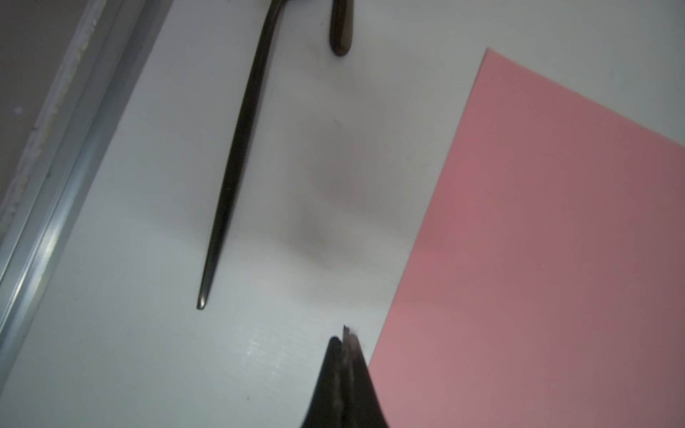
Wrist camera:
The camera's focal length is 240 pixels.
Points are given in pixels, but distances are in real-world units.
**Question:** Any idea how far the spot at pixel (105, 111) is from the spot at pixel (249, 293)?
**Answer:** 12.0 centimeters

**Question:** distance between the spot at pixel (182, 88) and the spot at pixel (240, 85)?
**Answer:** 3.1 centimeters

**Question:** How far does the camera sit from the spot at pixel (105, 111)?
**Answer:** 12.9 centimeters

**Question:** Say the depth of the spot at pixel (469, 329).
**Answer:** 14.2 centimeters

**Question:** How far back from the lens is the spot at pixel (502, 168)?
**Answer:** 14.0 centimeters

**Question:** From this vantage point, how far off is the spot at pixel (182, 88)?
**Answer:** 12.9 centimeters

